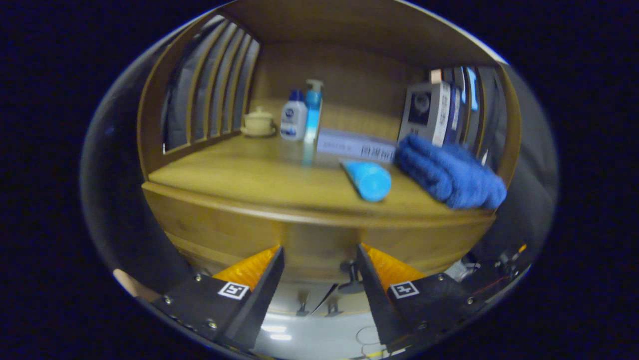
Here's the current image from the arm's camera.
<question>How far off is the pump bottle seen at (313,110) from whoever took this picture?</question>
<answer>0.349 metres</answer>
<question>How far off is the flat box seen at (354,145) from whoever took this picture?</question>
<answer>0.299 metres</answer>
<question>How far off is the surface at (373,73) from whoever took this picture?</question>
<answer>0.359 metres</answer>
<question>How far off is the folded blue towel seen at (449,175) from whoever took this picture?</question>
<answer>0.153 metres</answer>
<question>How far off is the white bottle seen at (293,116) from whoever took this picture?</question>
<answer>0.329 metres</answer>
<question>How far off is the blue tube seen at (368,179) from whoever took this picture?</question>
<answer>0.139 metres</answer>
